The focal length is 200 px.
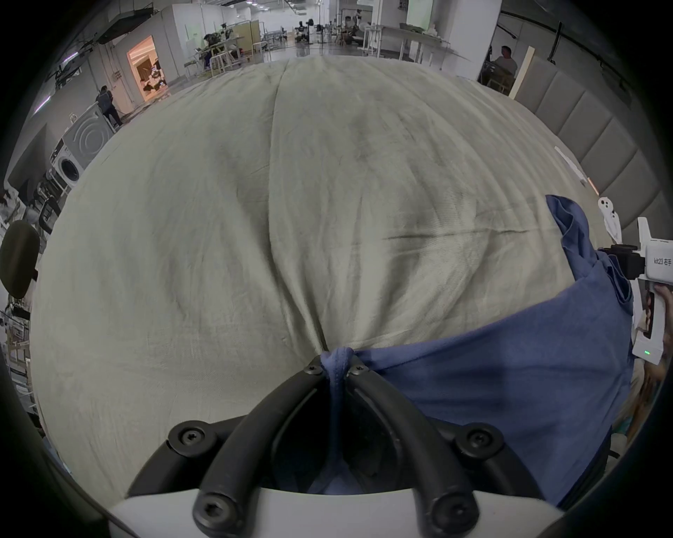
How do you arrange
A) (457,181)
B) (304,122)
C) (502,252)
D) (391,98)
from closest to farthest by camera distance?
(502,252), (457,181), (304,122), (391,98)

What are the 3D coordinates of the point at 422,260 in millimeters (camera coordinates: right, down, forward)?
(50, -5, 109)

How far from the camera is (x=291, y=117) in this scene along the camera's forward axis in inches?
6.69

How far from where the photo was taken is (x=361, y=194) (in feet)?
0.414

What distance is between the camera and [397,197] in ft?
0.412

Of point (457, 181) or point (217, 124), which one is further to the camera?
point (217, 124)

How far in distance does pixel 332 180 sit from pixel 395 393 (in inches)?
5.17

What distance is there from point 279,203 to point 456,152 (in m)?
0.181

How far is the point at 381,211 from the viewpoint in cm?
12.0

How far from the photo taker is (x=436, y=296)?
4.16 inches

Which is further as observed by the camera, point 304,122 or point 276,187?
point 304,122

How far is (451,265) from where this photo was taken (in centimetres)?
10.7

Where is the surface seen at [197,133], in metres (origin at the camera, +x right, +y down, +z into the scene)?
(-0.172, -0.168, 0.168)

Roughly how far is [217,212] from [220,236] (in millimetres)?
19

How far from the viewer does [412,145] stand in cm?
15.3

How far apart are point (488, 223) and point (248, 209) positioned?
0.175 meters

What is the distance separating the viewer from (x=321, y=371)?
0.280ft

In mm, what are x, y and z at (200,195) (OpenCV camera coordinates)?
(-106, -58, 124)

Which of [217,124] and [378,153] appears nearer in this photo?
[378,153]

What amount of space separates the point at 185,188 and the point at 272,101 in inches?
6.81

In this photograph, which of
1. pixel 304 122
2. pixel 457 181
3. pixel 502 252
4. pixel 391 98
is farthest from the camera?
pixel 391 98

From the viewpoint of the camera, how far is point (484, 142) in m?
0.179

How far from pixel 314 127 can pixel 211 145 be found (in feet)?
0.356
